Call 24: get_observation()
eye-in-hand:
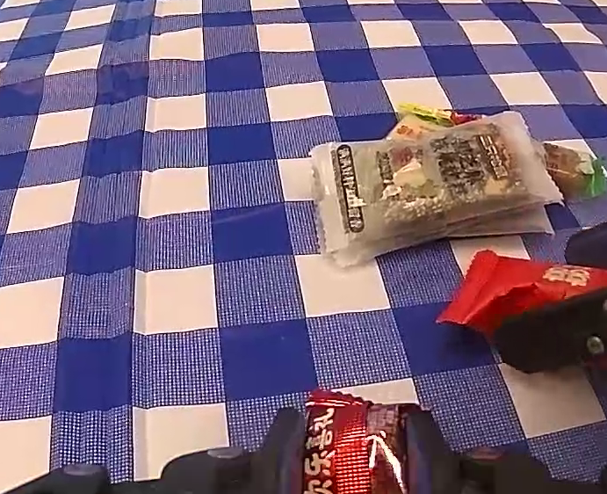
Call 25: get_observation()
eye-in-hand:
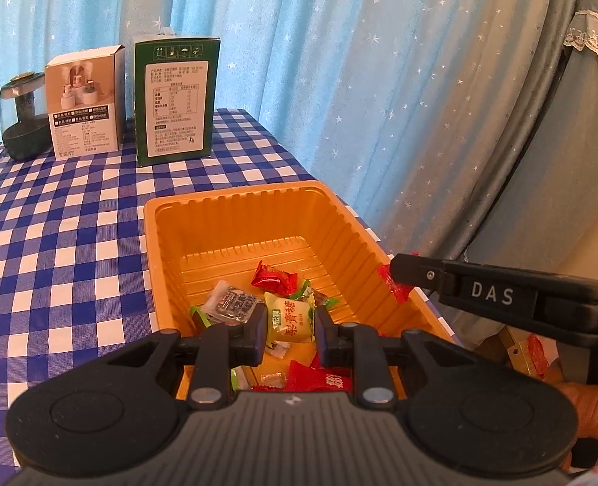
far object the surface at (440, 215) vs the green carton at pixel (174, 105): surface at (440, 215)
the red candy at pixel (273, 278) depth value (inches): 11.7
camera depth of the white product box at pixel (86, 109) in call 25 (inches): 14.5
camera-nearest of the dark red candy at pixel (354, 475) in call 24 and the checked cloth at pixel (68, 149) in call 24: dark red candy
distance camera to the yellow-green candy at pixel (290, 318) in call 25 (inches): 5.8
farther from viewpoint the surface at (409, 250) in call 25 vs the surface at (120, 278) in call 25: surface at (409, 250) in call 25
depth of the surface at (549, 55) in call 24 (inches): 13.3
